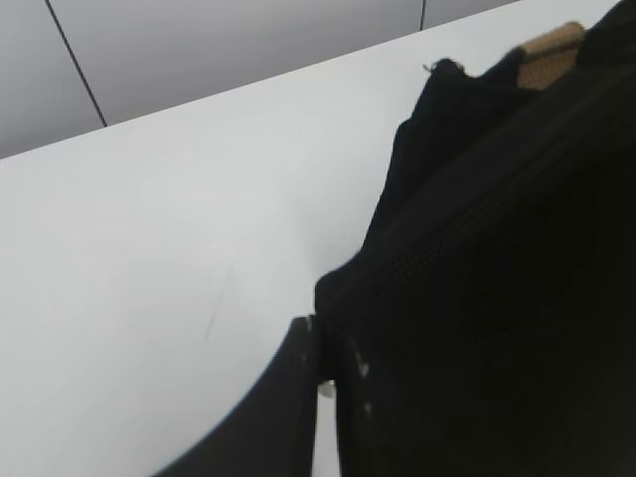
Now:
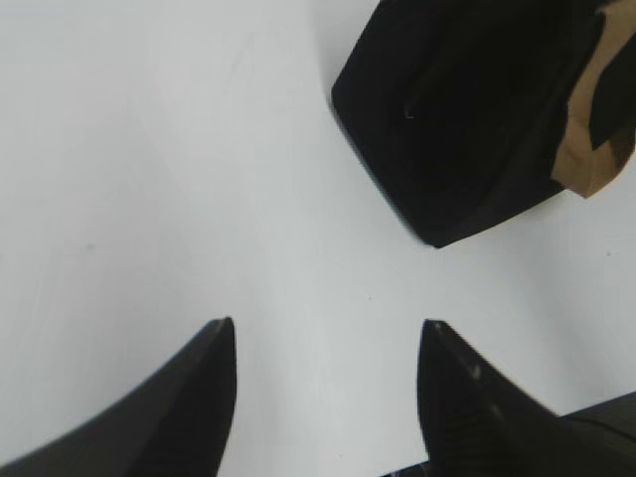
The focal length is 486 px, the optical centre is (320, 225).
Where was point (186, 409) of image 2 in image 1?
on the gripper
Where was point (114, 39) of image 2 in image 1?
[12, 316]
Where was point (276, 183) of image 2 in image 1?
hidden
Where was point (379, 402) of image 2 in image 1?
out of view
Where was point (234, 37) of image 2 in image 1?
[160, 269]
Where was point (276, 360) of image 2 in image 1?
out of view
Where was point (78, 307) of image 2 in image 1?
out of view
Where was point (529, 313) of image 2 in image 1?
out of view
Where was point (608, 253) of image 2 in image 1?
out of view
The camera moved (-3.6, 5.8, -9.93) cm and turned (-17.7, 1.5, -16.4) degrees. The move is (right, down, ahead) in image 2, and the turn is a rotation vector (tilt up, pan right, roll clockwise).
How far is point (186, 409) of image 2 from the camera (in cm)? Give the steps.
Same point in image 1: it moves with the camera, so can't triangulate
Depth ≈ 8.1 cm
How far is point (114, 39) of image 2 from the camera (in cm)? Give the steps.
Same point in image 1: (12, 316)
Lens distortion: small
Without the rotation = (12, 316) rotated by (17.7, -1.5, 16.4) degrees = (-4, 71)
Parallax in x = -4 − 114 = -118 px
Pixels from centre = -4 − 320 = -324 px
Depth = (focal length × move right − pixels from centre × move ahead) ÷ parallax = (486 × (-3.6) − (-324) × (-9.93)) ÷ (-118) = (-1749.6 − 3217.32) ÷ (-118) = -4966.92 ÷ (-118) = 42.1 cm
